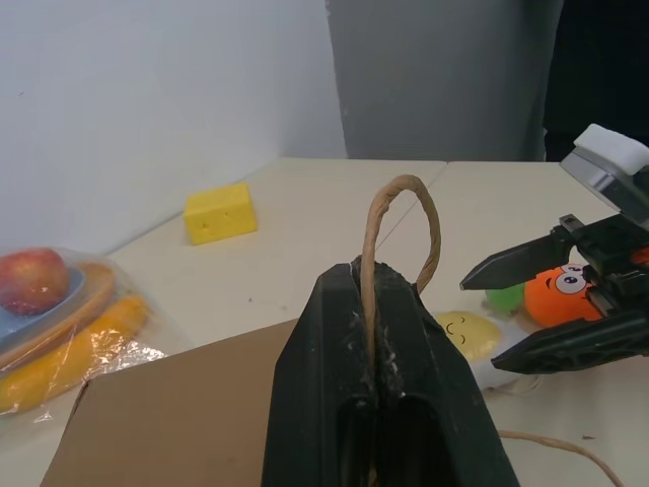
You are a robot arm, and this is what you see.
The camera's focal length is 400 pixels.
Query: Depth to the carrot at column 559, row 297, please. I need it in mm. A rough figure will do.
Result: 287 mm
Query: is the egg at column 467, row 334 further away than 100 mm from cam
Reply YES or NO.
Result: YES
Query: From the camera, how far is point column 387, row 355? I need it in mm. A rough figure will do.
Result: 62 mm
